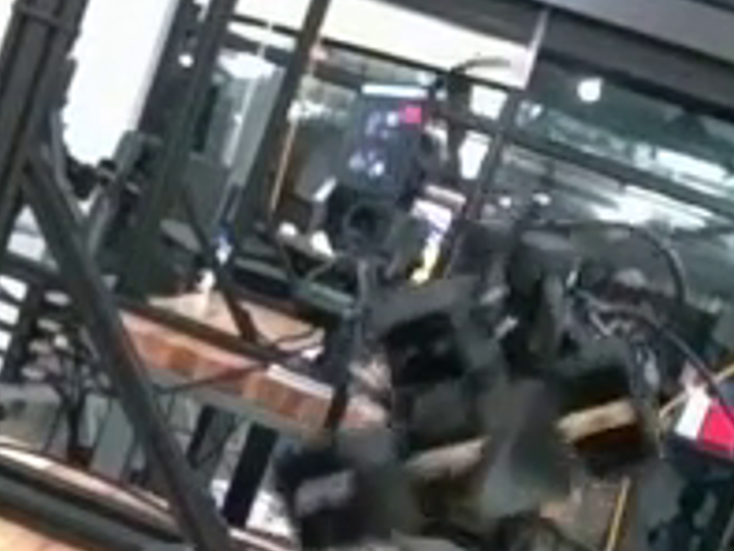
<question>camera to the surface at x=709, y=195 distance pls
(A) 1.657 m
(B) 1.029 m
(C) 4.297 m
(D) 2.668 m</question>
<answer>(C)</answer>
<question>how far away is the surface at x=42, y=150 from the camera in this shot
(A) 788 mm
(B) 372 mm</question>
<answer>(A)</answer>
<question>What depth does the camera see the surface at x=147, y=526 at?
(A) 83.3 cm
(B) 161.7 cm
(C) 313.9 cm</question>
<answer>(A)</answer>
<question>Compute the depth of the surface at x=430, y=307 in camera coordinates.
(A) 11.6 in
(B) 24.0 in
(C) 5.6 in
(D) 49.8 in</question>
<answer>(B)</answer>
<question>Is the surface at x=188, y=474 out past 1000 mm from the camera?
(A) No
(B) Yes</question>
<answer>(A)</answer>
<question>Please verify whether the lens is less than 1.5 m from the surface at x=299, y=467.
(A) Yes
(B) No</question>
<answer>(A)</answer>
